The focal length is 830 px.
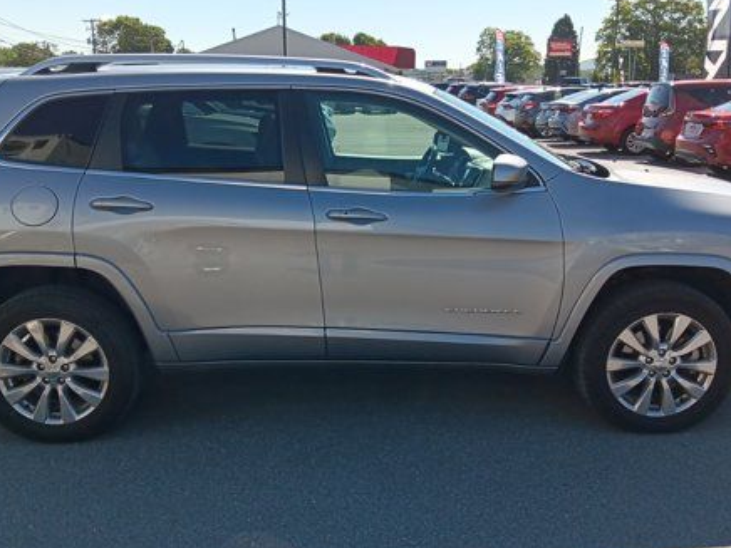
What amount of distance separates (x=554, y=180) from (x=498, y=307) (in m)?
0.67

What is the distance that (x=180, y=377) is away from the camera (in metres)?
5.07

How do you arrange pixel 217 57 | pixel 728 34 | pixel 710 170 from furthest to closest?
1. pixel 728 34
2. pixel 710 170
3. pixel 217 57

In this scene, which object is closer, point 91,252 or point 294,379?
point 91,252

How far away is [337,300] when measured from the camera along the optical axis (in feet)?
13.2

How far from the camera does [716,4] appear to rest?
26356mm

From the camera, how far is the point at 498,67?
5477 cm

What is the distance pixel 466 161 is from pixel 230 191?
1220 mm

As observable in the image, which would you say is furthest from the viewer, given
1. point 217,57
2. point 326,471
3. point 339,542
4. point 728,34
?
point 728,34

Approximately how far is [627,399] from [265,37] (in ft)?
215

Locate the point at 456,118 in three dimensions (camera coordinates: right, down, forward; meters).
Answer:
(0.45, -0.77, 4.11)

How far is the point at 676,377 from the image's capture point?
4.14 metres

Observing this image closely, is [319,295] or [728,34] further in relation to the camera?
[728,34]

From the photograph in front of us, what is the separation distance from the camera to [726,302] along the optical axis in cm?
426

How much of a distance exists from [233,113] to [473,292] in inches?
58.2

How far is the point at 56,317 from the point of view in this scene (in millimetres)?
3981

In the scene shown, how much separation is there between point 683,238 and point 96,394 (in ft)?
9.71

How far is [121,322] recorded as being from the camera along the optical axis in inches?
160

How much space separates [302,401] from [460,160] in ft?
5.20

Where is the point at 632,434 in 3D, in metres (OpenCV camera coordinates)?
(1.36, 0.82, 4.19)

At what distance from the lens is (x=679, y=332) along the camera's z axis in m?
4.10

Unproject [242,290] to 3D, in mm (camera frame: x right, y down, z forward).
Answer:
(-599, 82, 4005)

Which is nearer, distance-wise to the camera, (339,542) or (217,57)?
(339,542)
